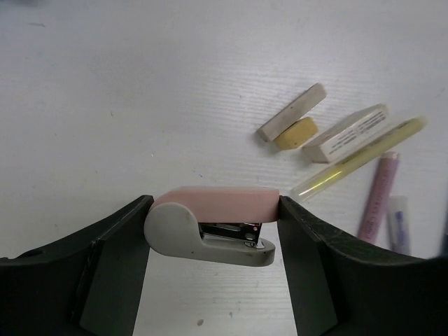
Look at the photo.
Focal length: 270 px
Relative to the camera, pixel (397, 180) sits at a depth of 222 millimeters.
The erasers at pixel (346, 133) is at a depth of 187 millimeters.
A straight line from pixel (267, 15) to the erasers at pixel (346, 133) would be 109 millimeters long.
